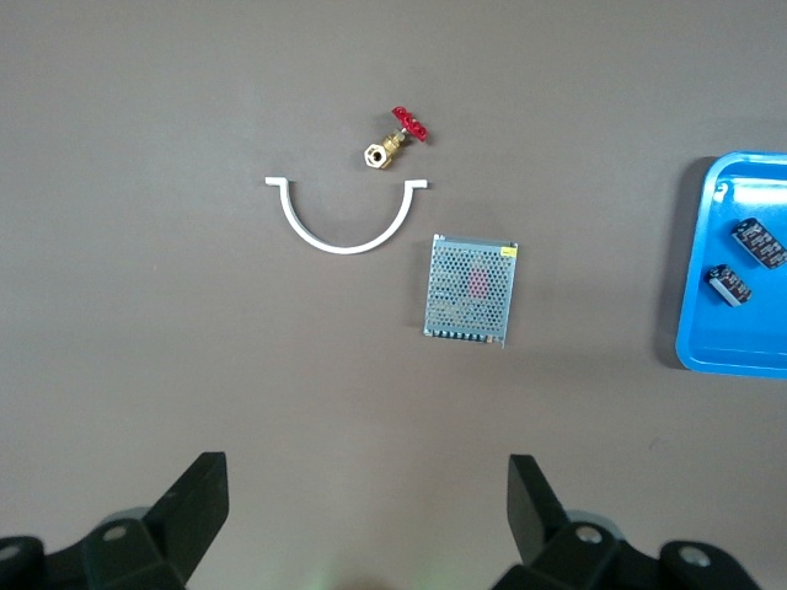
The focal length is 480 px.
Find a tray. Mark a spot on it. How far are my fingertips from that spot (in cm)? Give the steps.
Where the fingertips would meet: pixel (367, 480), depth ≈ 16.4 cm
Tray: pixel (722, 338), depth ≈ 60.4 cm
Forward = object depth − fingertip depth = 60.4 − 16.4 = 44.0 cm
Right of the fingertips ≈ 42.6 cm
Down from the fingertips ≈ -1.3 cm
Straight-line distance = √(forward² + right² + down²) = √(44.0² + 42.6² + (-1.3)²) = 61.3 cm
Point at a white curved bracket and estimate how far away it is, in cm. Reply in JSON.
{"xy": [274, 181], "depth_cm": 58.1}
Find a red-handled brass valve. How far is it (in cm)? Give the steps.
Pixel: (378, 156)
Edges: (370, 167), (414, 119)
Span in the image = √((414 − 370)² + (167 − 119)²) = 65 px
True span ≈ 7.4 cm
Depth = focal length × true span / span in the image = 480 × 7.4 / 65 = 54.6 cm
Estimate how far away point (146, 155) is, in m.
0.608
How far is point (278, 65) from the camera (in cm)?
58.1
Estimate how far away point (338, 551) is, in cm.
68.6
